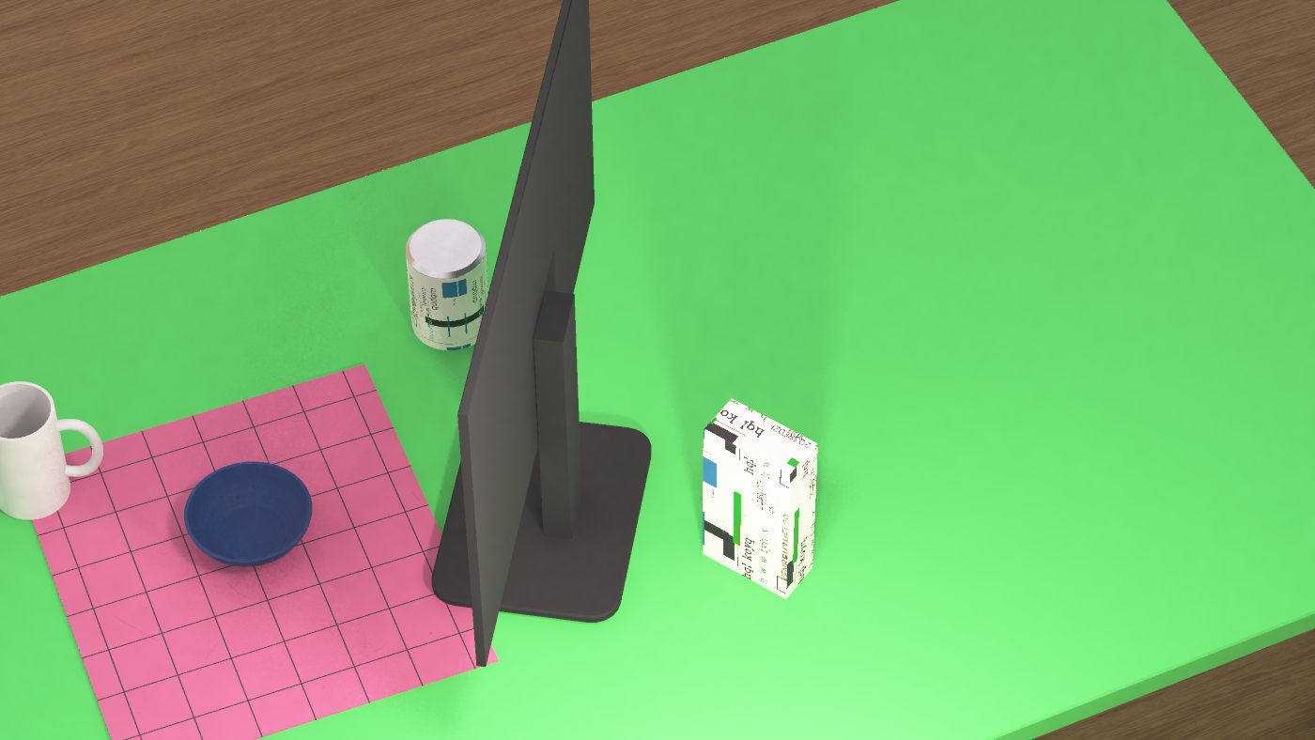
- viewer distance to the monitor at 541,396: 3.16 m
- viewer distance to the mug at 37,453: 3.27 m
- viewer distance to the box at 759,498: 3.19 m
- viewer distance to the can at 447,283: 3.39 m
- viewer distance to the point at 556,449: 3.21 m
- viewer distance to the point at 611,547: 3.30 m
- camera-to-point at 602,191 distance: 3.59 m
